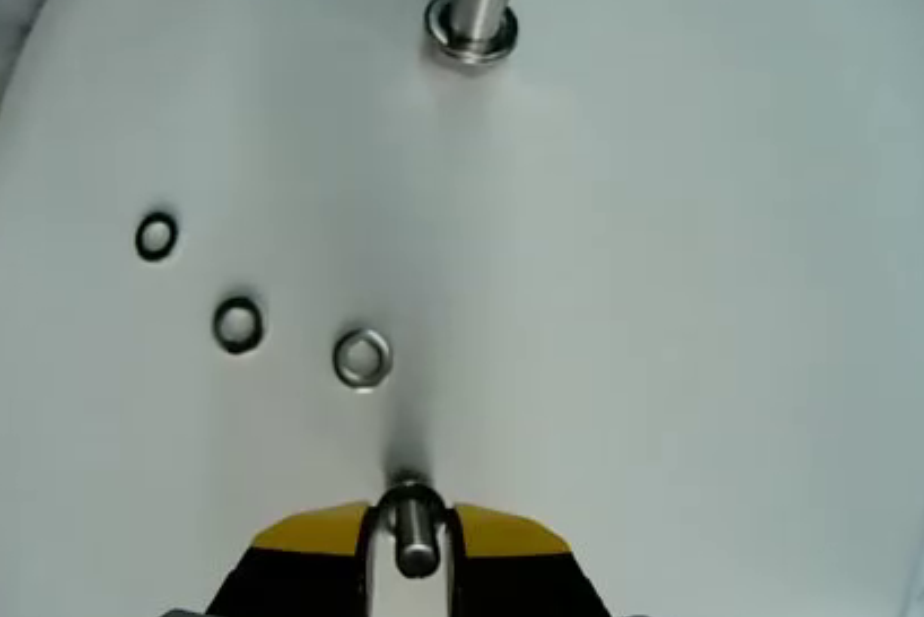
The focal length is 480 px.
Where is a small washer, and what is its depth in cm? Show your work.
Pixel: (360, 355)
Edge pixels: (341, 380), (383, 338)
Size in pixels = √((383 - 341)² + (380 - 338)²) = 59 px
True size ≈ 1.9 cm
Distance from the camera = focal length × true size / size in pixels = 480 × 1.9 / 59 = 15.5 cm
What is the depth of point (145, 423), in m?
0.15
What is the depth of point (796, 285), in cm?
15.6
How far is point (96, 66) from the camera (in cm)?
17.2
